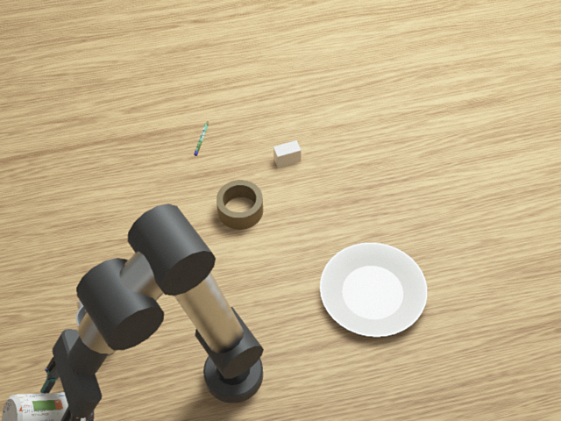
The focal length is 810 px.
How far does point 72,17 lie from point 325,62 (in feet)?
2.347

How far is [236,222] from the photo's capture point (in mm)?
1795

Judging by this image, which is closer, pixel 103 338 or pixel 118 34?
pixel 103 338

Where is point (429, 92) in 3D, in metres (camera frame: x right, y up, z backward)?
(0.380, 0.299, -2.049)

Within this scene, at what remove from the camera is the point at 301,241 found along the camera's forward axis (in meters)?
1.798

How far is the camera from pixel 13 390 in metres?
1.607

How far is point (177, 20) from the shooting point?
2.213 metres

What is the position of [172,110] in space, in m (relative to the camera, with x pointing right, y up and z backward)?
(-0.272, 0.250, -2.025)

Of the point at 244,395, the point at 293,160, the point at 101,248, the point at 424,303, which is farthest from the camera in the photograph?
the point at 293,160

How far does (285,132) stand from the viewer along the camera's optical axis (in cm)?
197.9

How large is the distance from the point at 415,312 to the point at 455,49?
0.809 meters

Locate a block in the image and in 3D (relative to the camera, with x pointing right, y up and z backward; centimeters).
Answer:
(287, 153), at (1.5, 13.2, -188.5)

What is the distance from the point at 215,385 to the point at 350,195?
1.838 feet

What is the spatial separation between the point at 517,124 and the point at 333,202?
0.514 m

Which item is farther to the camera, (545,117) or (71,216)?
(545,117)

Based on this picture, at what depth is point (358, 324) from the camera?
166.7cm

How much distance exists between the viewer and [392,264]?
5.744ft

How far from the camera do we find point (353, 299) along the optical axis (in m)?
1.709
